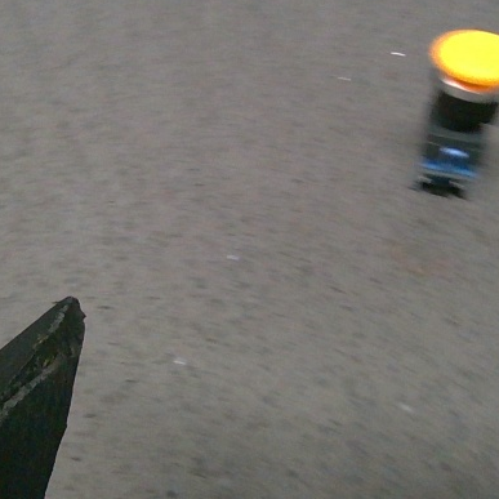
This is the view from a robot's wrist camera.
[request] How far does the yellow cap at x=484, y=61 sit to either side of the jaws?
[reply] Right by 10.1 centimetres
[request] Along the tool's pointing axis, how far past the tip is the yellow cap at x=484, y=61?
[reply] 15.3 centimetres
